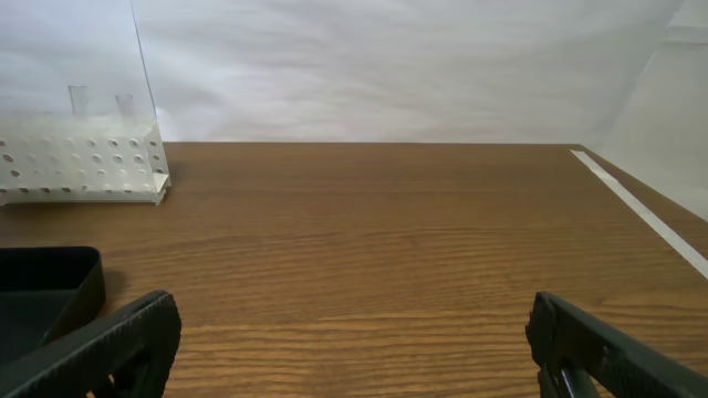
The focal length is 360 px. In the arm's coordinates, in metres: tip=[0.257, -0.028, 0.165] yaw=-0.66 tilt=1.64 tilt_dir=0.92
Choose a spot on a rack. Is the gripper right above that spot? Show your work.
Rack: at (82, 166)
Spot straight below the gripper: below the image
Offset right in the image ≈ -0.319 m
Offset up in the image ≈ 0.275 m
Image right, in the arm's axes = (cos(yaw), sin(yaw)) = (cos(-0.66), sin(-0.66)) = (0.790, -0.613)
Image up, in the arm's axes = (-sin(yaw), cos(yaw)) = (0.613, 0.790)
Move = offset right × image right + offset up × image up = -0.319 × (0.790, -0.613) + 0.275 × (0.613, 0.790) = (-0.083, 0.413) m
Goal = tip + move = (0.257, -0.028) + (-0.083, 0.413) = (0.174, 0.385) m
Length of the move = √((-0.083)² + 0.413²) = 0.421 m
Lined up (within 0.02 m)? 0.421 ≥ 0.02, so no
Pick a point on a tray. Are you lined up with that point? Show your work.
Tray: at (45, 289)
Spot straight below the gripper: below the image
Offset right in the image ≈ -0.269 m
Offset up in the image ≈ 0.141 m
Image right, in the arm's axes = (cos(yaw), sin(yaw)) = (cos(-0.66), sin(-0.66)) = (0.790, -0.613)
Image up, in the arm's axes = (-sin(yaw), cos(yaw)) = (0.613, 0.790)
Move = offset right × image right + offset up × image up = -0.269 × (0.790, -0.613) + 0.141 × (0.613, 0.790) = (-0.126, 0.276) m
Goal = tip + move = (0.257, -0.028) + (-0.126, 0.276) = (0.131, 0.248) m
Length of the move = √((-0.126)² + 0.276²) = 0.303 m
Lined up (within 0.02 m)? 0.303 ≥ 0.02, so no
